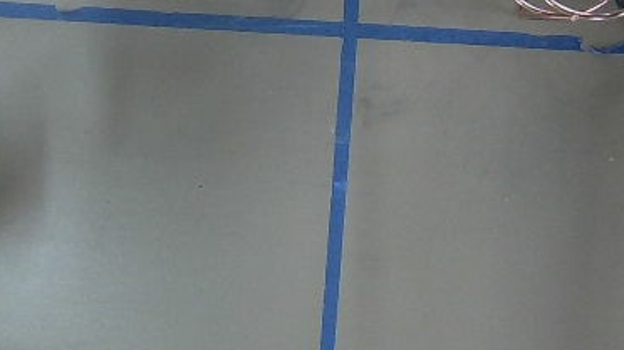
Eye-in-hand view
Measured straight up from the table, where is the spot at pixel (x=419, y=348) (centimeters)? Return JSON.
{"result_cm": 0.0}

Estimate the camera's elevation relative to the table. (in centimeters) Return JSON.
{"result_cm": 50.9}

